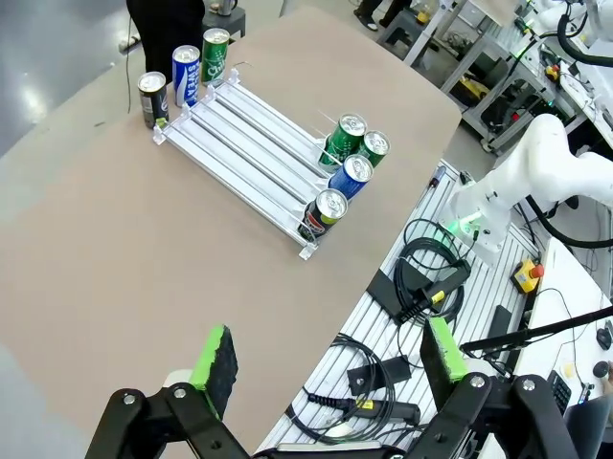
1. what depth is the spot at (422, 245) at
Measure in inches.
It's roughly 34.8in from the lens.
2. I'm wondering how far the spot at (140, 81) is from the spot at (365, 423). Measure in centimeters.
81.3cm
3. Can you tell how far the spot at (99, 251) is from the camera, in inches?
About 20.5in.
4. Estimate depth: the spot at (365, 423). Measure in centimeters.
66.2cm or so.
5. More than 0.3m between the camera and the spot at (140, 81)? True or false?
True
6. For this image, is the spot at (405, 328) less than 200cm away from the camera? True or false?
True
